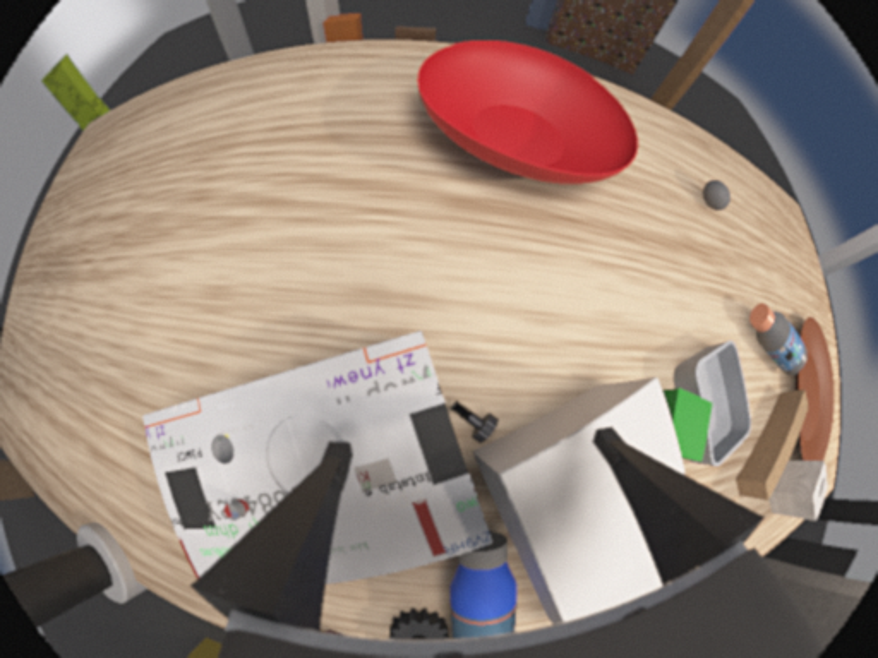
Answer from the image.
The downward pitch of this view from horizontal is 76°.
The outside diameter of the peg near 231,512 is 1.0 cm.
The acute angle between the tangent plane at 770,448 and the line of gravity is 1°.
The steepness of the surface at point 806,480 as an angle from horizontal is 89°.
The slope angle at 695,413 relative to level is 0°.
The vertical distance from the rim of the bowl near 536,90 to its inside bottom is 5.4 cm.
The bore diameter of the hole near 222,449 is 1.7 cm.
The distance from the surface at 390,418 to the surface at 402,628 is 15.9 cm.
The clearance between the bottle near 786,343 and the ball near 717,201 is 12.2 cm.
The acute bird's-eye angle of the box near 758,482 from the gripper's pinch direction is 31°.
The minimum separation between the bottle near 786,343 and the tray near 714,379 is 7.4 cm.
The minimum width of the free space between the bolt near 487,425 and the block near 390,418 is 0.5 cm.
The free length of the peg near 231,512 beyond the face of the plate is 1.2 cm.
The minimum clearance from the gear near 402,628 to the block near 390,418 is 6.2 cm.
